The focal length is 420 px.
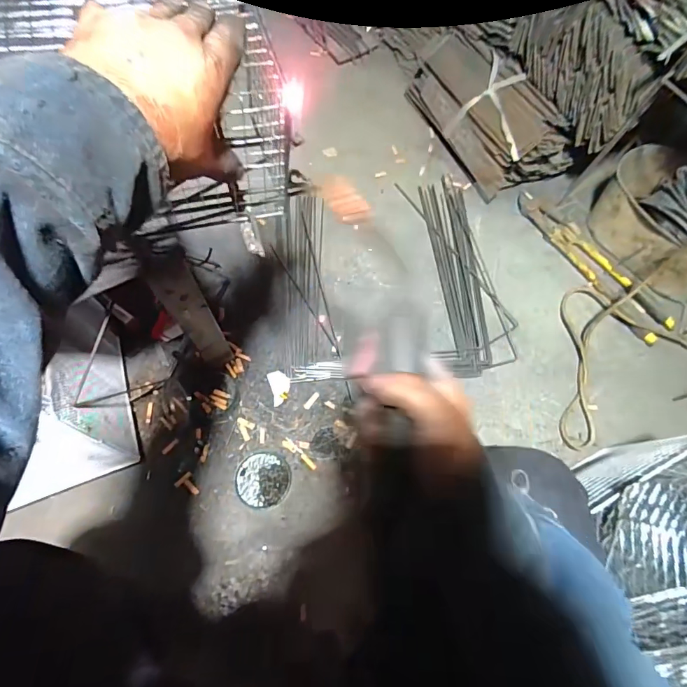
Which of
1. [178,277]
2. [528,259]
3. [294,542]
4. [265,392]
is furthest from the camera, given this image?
[528,259]

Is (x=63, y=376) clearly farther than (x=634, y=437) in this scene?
No

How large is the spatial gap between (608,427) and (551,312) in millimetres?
255

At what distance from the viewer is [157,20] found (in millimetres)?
226

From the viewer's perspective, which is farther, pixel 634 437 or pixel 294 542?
pixel 634 437

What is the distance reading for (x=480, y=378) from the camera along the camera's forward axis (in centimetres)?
84.0

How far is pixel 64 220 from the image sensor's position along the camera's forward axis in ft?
0.57

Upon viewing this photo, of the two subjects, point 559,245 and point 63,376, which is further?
point 559,245

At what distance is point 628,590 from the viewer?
486 mm

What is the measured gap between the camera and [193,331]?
66.9 cm

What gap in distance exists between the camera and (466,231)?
953mm

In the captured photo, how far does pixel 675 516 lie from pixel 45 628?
676 mm

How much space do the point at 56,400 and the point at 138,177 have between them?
48.1 cm

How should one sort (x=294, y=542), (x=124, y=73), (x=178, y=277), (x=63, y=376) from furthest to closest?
(x=294, y=542), (x=63, y=376), (x=178, y=277), (x=124, y=73)

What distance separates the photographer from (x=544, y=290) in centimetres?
91.5

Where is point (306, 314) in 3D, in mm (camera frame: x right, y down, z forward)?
(-77, -60, 873)

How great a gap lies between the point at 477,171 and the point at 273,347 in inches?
23.13

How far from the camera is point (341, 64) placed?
1.10 meters

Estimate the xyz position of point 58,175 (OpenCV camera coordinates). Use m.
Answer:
(-0.117, -0.069, 0.173)

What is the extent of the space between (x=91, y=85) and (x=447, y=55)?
0.96 metres

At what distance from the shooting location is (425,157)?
1007mm

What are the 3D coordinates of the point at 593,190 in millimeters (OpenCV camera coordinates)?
(578, -353, 976)

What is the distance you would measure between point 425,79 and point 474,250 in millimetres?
413
